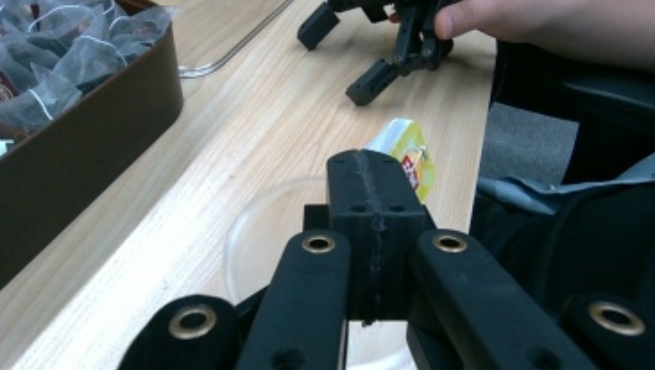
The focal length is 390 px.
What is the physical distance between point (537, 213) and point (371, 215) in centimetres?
34.1

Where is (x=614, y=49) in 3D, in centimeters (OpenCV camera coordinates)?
(24.8, -11.8, 33.2)

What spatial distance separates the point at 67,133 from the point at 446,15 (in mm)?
259

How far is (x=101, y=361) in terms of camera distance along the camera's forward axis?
0.591 feet

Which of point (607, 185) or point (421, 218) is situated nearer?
point (421, 218)

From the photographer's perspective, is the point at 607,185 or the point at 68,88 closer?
the point at 68,88

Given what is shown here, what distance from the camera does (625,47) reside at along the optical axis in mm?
330

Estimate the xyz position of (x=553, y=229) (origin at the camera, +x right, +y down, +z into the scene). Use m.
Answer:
(0.163, 0.032, 0.275)

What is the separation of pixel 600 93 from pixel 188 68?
0.35 m

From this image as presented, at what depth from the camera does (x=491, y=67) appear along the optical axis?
40.4 cm

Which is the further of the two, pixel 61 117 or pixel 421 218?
pixel 61 117

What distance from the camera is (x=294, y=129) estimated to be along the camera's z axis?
0.30 meters

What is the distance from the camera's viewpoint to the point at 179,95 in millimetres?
284

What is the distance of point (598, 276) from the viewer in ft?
0.76

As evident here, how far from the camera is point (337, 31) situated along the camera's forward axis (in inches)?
15.83

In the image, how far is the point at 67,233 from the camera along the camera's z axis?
0.22 m
